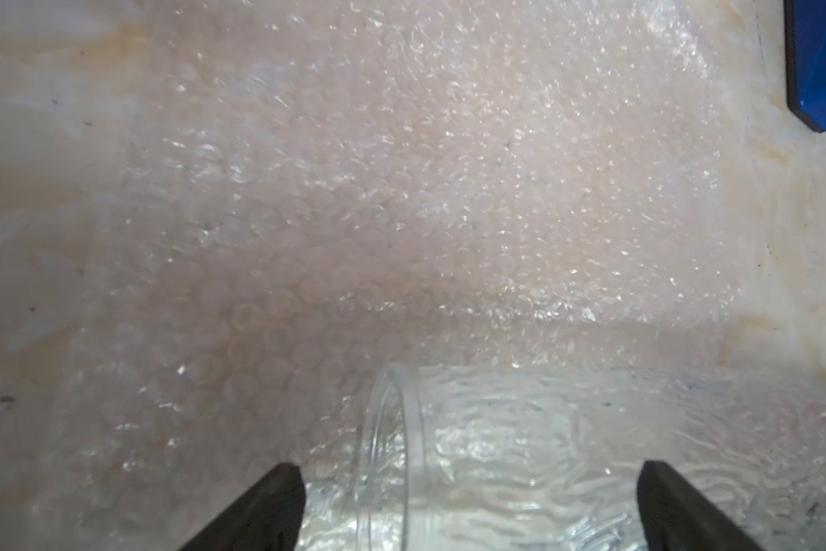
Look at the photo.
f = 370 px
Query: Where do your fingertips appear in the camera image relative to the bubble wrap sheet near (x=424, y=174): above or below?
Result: below
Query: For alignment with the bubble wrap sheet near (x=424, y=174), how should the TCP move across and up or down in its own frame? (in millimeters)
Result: left 19 mm, up 49 mm
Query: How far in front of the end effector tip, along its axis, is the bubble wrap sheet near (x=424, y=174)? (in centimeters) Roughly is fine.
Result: 10 cm
